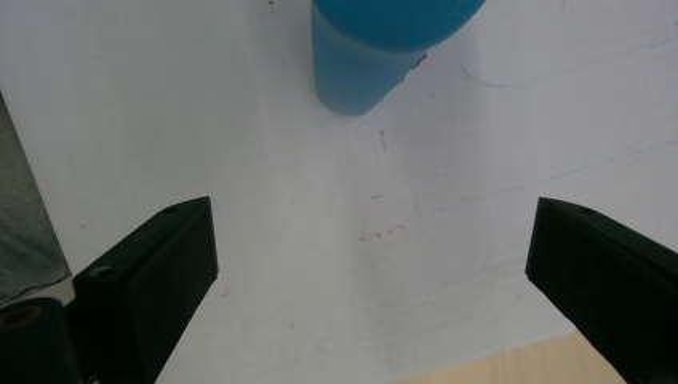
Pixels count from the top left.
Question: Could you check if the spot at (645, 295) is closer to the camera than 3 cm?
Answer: no

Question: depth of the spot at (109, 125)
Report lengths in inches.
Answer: That's 9.2 in.

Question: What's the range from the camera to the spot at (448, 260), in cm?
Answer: The depth is 25.5 cm.

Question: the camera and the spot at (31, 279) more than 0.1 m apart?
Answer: yes

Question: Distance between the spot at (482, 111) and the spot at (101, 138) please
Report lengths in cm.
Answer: About 26.2 cm.

